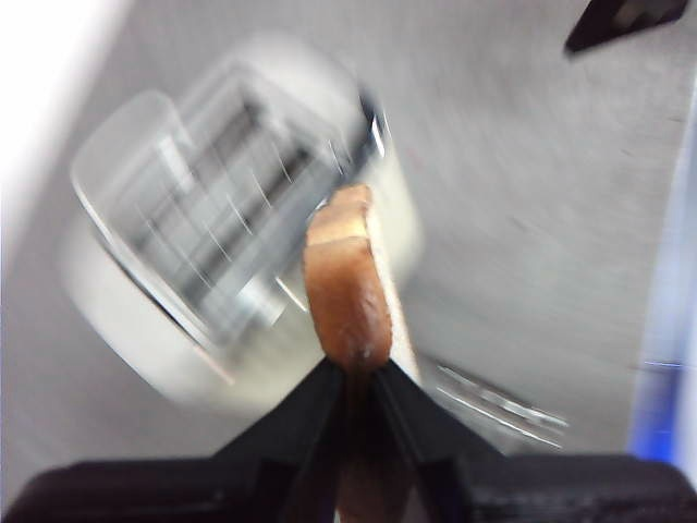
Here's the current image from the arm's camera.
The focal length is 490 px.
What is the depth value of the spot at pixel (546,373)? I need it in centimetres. Close to 43.2 centimetres.
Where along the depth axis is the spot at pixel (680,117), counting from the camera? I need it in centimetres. Close to 48.5 centimetres.
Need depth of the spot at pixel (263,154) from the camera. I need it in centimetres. The spot at pixel (263,154) sits about 36.1 centimetres away.
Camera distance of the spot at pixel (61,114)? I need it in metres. Roughly 0.687 metres.
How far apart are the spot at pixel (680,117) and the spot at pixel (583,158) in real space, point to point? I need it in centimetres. Somewhere around 10.0 centimetres.
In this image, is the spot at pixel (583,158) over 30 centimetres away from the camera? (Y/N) Y
